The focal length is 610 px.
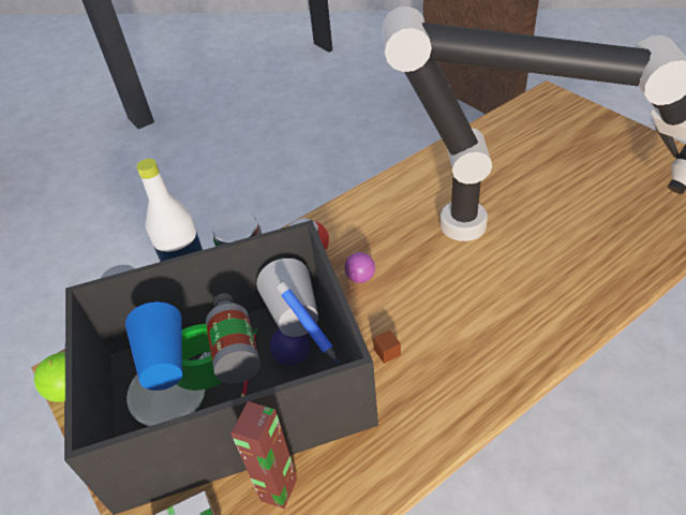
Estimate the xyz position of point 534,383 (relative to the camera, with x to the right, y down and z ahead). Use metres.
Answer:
(0.299, 0.197, 0.954)

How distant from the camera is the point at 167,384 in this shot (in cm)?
85.9

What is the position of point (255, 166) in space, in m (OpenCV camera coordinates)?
(-0.380, -0.394, 2.655)

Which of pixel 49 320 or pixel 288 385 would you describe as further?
pixel 49 320

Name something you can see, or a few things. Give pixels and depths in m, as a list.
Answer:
- box (265, 454): 0.736 m
- ball (289, 349): 0.966 m
- cup (157, 344): 0.846 m
- marker (307, 320): 0.907 m

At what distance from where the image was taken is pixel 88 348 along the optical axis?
94.2 centimetres

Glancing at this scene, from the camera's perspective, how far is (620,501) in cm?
154.5

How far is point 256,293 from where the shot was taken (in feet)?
3.521

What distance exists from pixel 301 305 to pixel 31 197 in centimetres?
216.7

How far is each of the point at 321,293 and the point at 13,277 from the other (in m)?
1.696

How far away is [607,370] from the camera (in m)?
1.810

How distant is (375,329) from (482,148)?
36.4 cm

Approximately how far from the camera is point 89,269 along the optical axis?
7.523ft

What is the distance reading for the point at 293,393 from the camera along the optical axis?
2.614ft

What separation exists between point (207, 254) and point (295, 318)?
17.7 cm

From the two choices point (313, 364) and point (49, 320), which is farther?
point (49, 320)

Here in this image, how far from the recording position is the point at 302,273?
0.998 meters

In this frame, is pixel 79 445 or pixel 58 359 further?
pixel 58 359
